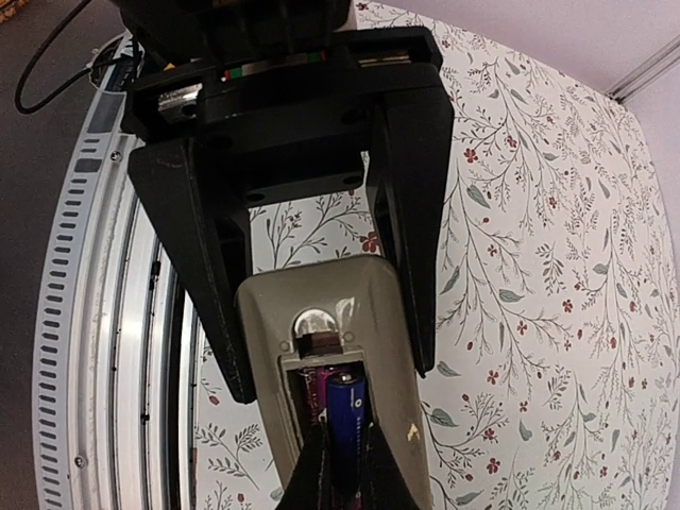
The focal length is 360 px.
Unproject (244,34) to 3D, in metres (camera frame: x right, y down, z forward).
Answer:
(-0.017, -0.039, 0.055)

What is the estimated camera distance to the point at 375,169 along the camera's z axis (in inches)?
4.50

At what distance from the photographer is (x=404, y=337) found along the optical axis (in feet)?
0.31

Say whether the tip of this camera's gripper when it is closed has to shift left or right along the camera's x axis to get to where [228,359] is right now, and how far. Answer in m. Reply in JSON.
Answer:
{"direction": "left", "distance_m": 0.033}

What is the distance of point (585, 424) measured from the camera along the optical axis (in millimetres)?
330

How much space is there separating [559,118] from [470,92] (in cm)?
16.3

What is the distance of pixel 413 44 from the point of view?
0.322ft

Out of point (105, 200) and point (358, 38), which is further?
point (105, 200)

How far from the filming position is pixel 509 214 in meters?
0.37

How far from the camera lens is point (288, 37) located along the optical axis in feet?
0.20

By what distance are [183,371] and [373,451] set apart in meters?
0.23

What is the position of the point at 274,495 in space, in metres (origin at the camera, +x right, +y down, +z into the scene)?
(-0.055, 0.200, 0.250)

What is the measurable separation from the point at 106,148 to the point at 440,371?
1.237ft

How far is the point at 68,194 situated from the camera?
26.8 cm

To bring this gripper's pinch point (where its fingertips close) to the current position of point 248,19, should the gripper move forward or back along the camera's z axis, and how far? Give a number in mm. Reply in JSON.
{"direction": "back", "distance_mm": 41}

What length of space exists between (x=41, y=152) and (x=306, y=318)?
36.2 centimetres

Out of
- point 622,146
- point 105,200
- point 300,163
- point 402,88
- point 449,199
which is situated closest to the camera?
point 402,88

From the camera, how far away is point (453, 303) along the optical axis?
32.7cm

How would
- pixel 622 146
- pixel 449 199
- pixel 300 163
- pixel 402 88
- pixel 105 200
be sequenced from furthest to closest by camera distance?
pixel 622 146
pixel 449 199
pixel 105 200
pixel 300 163
pixel 402 88

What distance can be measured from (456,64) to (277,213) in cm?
31.3

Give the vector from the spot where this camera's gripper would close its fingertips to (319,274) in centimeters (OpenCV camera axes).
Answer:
(-0.7, -4.7, 0.2)

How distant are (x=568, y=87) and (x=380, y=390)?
615mm

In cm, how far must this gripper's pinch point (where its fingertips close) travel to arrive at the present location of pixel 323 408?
1.1

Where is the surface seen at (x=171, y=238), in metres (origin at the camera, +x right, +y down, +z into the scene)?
(-0.046, -0.004, 0.091)

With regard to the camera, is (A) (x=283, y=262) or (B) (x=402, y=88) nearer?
(B) (x=402, y=88)

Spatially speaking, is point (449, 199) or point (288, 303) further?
point (449, 199)

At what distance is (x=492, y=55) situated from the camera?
17.40 inches
